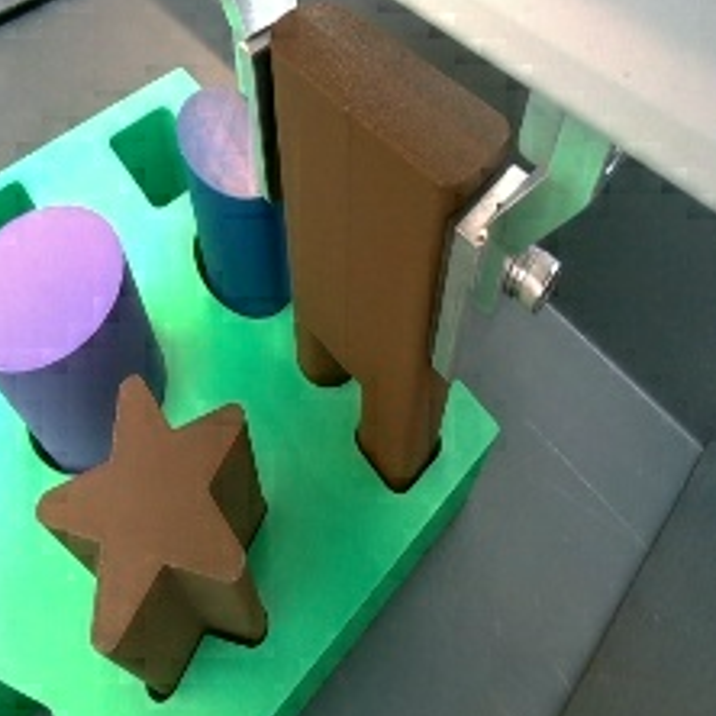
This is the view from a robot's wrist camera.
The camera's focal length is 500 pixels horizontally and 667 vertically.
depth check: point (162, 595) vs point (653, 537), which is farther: point (653, 537)
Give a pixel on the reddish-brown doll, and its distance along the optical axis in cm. not in frame
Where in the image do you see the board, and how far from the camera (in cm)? (314, 578), 16.3 cm
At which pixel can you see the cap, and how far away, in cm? cap not found
